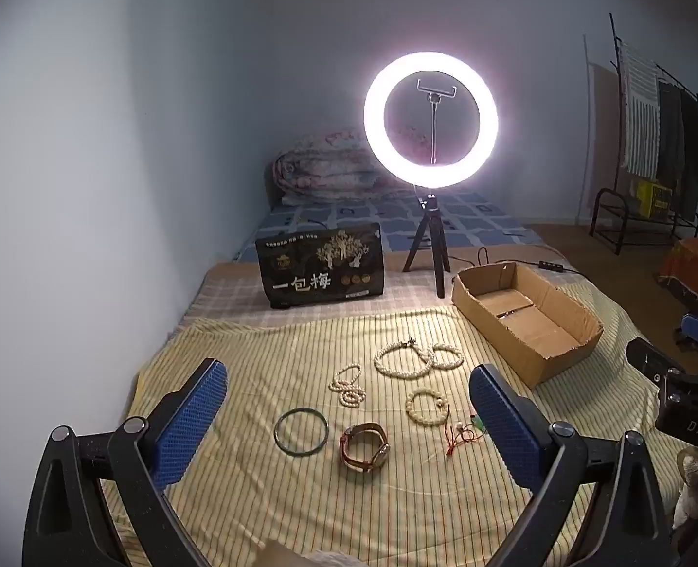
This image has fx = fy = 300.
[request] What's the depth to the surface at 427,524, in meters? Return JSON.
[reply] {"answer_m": 0.226}
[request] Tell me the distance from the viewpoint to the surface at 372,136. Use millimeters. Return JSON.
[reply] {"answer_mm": 473}
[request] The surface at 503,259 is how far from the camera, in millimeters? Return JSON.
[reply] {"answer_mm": 707}
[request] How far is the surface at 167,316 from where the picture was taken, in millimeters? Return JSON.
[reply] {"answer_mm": 521}
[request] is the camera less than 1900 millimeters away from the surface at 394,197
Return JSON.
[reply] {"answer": true}
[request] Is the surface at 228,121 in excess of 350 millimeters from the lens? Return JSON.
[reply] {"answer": true}
